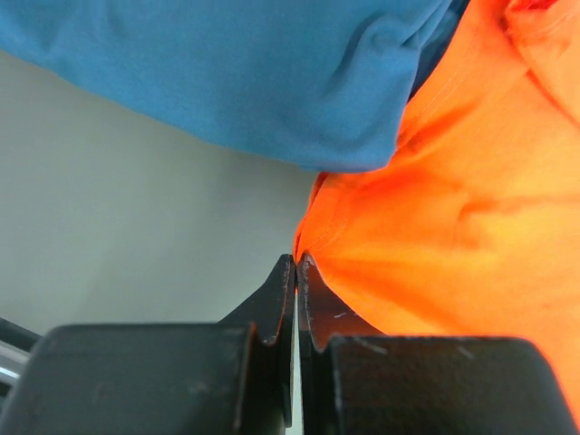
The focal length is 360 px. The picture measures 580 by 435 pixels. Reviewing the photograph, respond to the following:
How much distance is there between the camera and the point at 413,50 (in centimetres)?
16.2

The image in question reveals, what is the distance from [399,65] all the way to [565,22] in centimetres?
8.5

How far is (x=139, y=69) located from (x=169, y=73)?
0.014m

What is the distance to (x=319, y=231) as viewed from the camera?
0.184 m

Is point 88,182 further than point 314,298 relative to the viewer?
Yes

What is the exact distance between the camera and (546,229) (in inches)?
8.58

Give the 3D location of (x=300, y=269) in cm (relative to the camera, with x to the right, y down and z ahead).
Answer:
(0.2, 1.8, 12.3)

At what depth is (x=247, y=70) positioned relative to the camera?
0.161 meters

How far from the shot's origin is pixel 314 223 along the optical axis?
18.2 cm

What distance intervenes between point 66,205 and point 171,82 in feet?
0.382

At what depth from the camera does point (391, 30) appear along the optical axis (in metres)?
0.161

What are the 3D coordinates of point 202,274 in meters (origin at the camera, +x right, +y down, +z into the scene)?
(-0.061, 0.037, 0.233)

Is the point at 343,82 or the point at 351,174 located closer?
the point at 343,82

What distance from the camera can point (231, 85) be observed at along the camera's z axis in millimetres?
160

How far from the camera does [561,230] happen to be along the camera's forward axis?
0.718 feet

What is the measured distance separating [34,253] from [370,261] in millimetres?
212

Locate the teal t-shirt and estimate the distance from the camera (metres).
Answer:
(273,72), 0.163 metres

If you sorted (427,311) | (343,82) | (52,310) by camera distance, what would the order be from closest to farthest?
1. (343,82)
2. (427,311)
3. (52,310)
